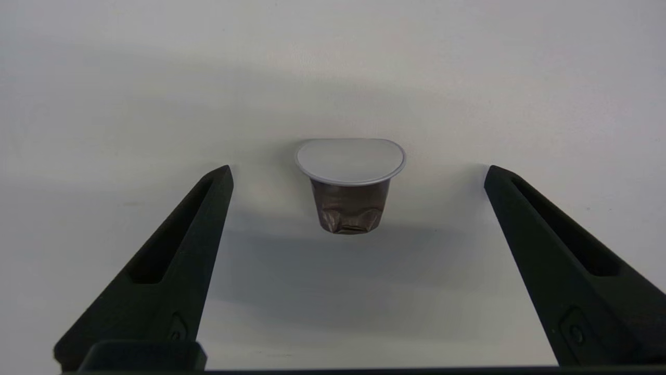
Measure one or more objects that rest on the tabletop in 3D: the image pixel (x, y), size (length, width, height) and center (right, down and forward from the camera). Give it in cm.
- brown coffee capsule: [350, 178]; [3.5, 3.0, 3.3]; [0.6, -0.1, 11.6] cm

